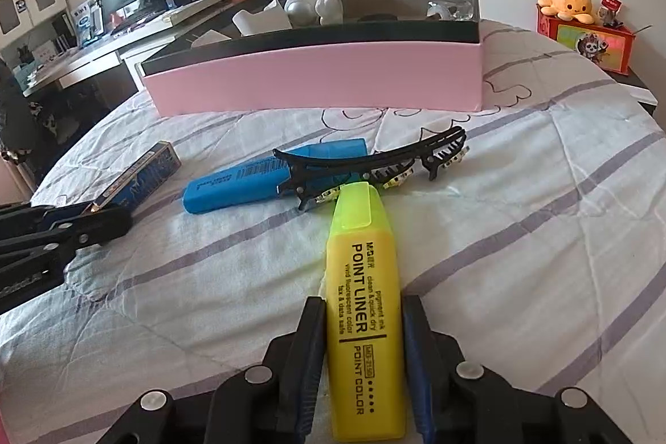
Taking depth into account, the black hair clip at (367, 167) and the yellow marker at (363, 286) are 0.064m apart.
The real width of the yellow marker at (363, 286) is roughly 0.024m.
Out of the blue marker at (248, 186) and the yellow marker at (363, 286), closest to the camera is the yellow marker.
